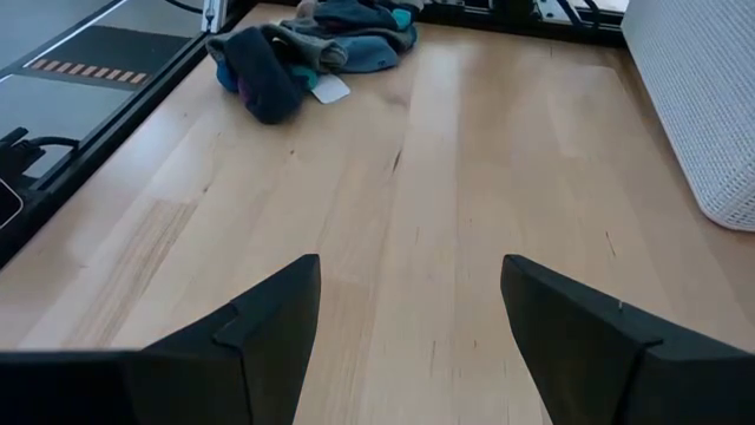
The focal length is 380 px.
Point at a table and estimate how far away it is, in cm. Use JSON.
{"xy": [473, 202], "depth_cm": 30.2}
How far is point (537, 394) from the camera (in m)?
0.207
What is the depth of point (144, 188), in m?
0.295
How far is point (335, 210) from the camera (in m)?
0.289
